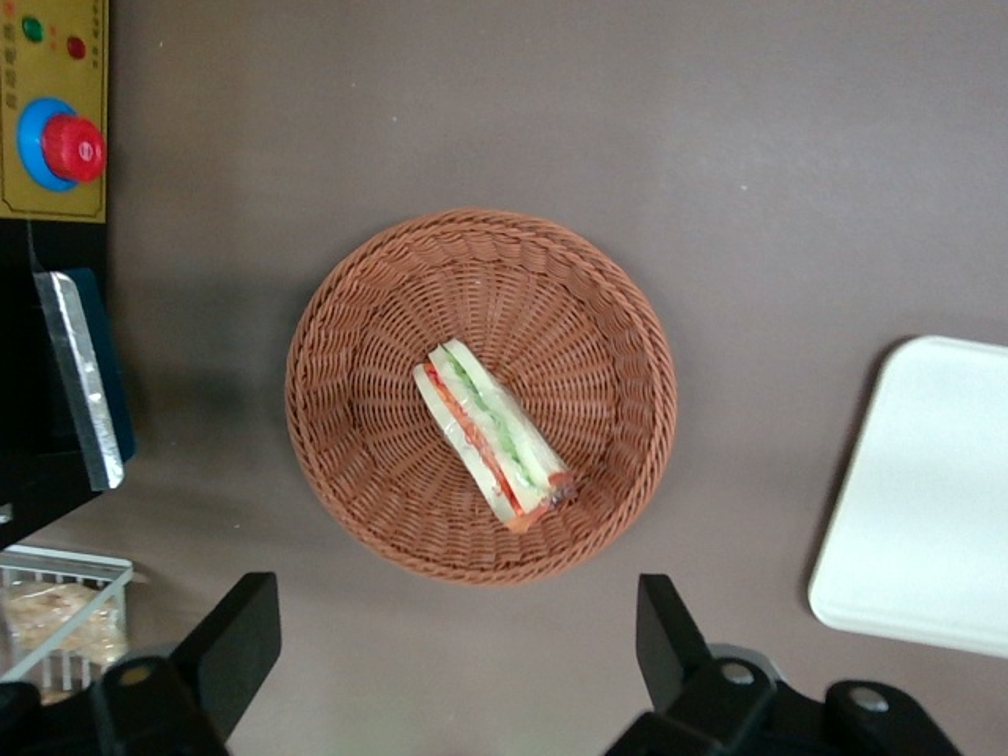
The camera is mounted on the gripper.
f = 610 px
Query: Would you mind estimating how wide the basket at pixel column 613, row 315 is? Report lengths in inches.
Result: 12 inches
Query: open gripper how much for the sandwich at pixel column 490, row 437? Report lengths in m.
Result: I'd put it at 0.05 meters.
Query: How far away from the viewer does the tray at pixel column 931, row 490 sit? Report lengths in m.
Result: I'd say 0.51 meters.
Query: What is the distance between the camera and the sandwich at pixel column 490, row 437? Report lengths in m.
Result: Roughly 0.42 meters from the viewpoint.
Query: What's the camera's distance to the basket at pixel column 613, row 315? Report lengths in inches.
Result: Close to 18 inches.
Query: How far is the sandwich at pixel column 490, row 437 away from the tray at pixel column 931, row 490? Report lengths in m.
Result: 0.38 meters
